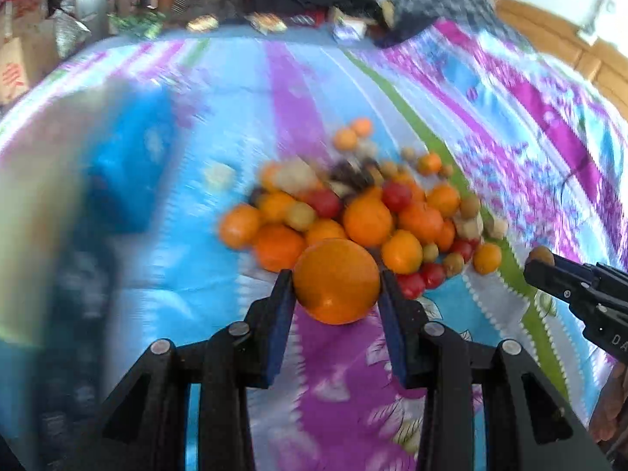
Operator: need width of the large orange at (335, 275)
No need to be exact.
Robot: Best guess: 4 cm.
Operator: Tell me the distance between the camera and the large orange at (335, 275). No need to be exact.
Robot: Close to 10 cm.
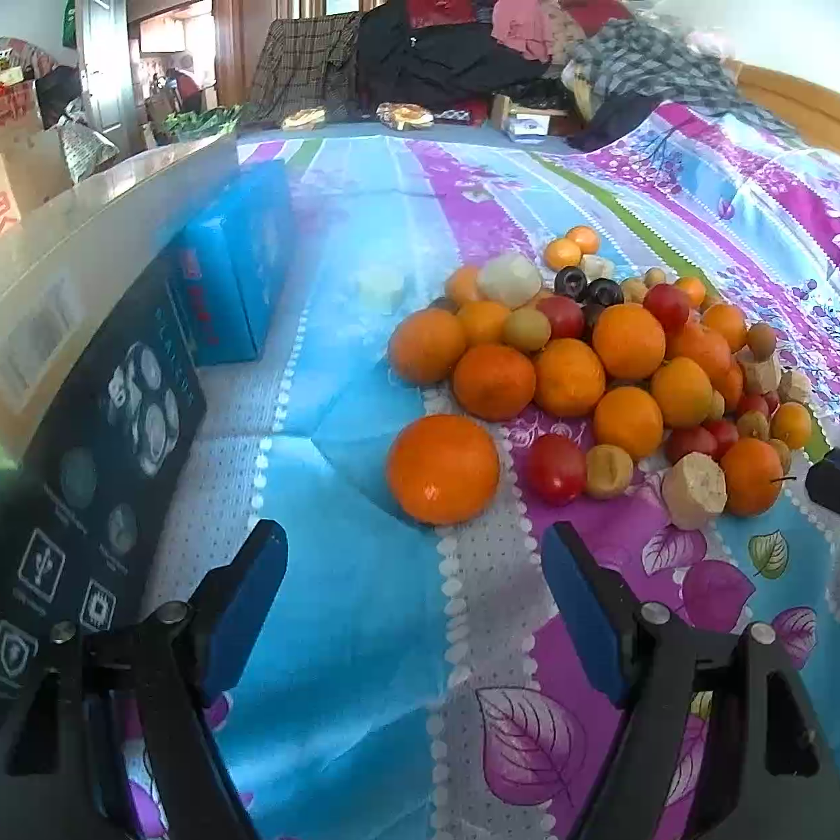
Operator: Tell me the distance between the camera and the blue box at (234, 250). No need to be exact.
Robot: Close to 17 cm.
